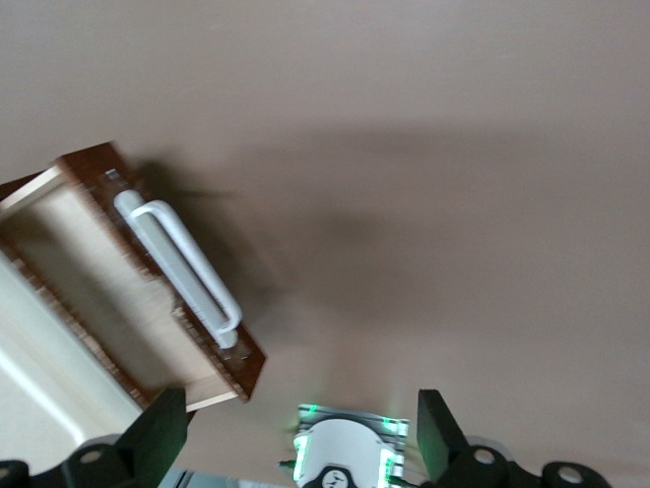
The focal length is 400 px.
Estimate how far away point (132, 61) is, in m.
0.482
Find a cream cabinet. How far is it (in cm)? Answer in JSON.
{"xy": [31, 366], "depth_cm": 38.5}
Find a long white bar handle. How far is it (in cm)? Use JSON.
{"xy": [183, 269], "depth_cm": 42.1}
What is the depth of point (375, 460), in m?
0.692
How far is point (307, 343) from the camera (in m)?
0.662
